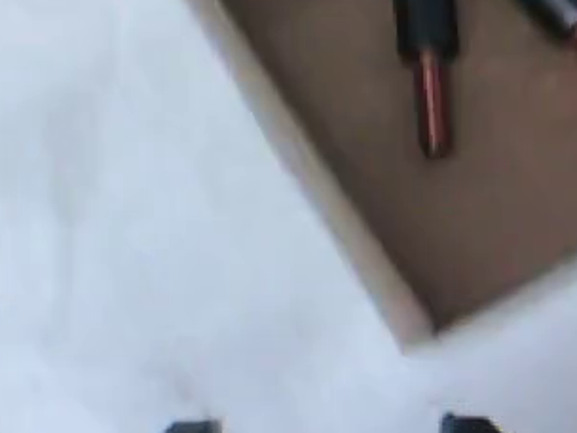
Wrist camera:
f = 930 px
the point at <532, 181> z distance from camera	280 mm
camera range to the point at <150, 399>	269 mm
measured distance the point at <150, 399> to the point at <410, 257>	86 mm
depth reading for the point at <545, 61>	288 mm
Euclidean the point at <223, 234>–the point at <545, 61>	113 mm
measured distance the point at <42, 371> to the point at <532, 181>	154 mm
